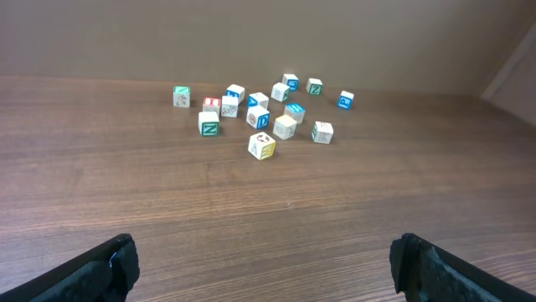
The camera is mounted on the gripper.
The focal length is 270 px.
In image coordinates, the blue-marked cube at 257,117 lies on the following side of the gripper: left.
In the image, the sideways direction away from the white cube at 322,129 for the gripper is left.
